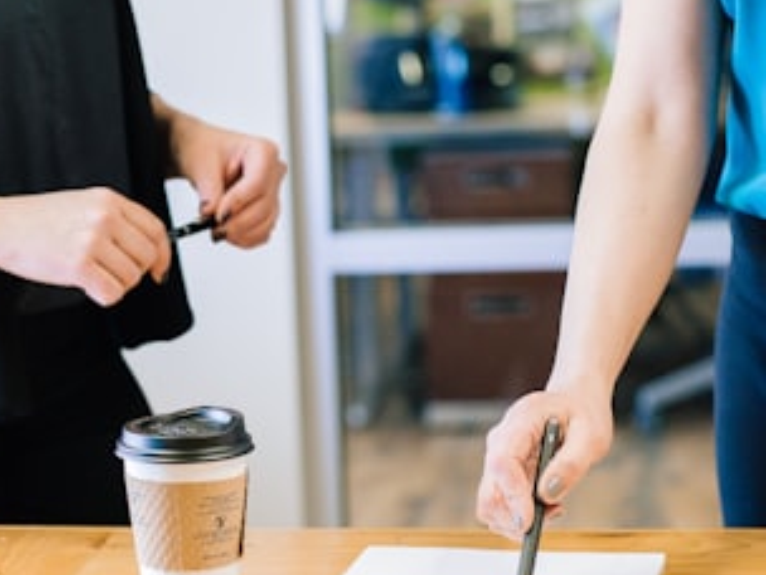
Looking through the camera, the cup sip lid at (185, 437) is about 1.90m away.
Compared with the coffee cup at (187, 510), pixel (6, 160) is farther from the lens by 0.45m.
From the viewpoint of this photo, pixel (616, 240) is 2.15m away.
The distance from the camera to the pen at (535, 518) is 1.93m.
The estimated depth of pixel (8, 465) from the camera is 2.42m.
